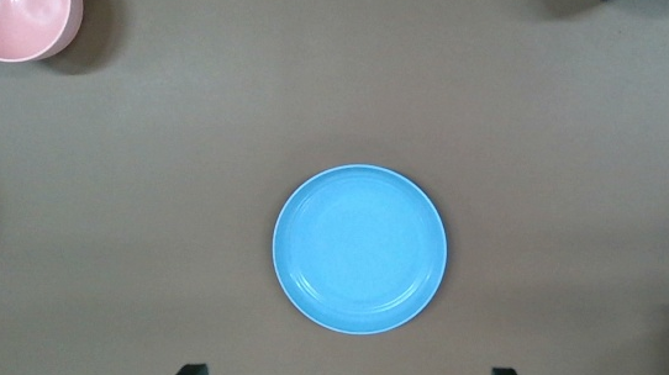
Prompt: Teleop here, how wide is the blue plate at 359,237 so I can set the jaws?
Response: 201 millimetres

